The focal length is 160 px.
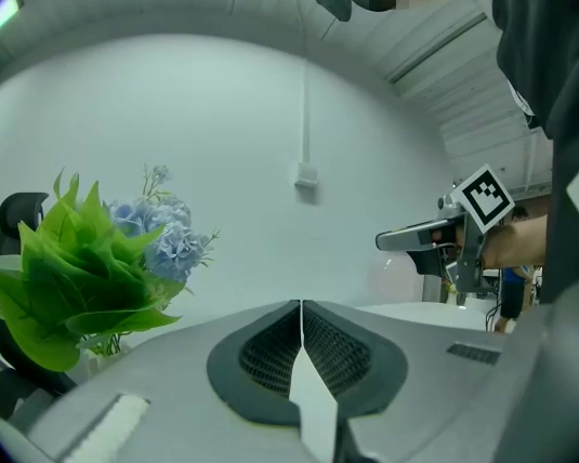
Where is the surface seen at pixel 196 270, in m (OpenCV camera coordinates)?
(-0.325, 0.140, 0.525)

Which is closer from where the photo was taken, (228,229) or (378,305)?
(228,229)

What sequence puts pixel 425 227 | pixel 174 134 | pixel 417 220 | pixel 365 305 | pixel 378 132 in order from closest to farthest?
pixel 425 227 → pixel 174 134 → pixel 365 305 → pixel 378 132 → pixel 417 220

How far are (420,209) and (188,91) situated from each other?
155.2cm

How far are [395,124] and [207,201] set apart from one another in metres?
1.366

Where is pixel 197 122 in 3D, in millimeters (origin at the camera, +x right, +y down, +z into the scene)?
(-375, -432, 531)

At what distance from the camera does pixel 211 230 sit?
0.548 m

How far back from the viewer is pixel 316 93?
72.5cm

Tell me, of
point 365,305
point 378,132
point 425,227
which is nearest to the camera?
point 425,227

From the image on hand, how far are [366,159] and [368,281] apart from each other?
0.668 m

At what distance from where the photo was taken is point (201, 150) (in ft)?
1.767

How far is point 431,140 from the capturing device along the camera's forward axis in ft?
3.850

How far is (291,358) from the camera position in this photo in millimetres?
95

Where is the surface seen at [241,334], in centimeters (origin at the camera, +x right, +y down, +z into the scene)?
(-2.2, 4.7, 6.7)

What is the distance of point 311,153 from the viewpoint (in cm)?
69.3

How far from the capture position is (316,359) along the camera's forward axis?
90 mm

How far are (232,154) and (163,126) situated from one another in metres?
0.316

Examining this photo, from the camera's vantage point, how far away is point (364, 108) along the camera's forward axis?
2.775 feet

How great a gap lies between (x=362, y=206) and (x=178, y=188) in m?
0.814

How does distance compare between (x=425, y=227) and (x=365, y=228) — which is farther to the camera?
(x=365, y=228)

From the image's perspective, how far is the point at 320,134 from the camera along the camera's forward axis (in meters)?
0.717

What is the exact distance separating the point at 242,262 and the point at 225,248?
80 millimetres

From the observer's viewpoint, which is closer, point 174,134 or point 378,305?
point 174,134
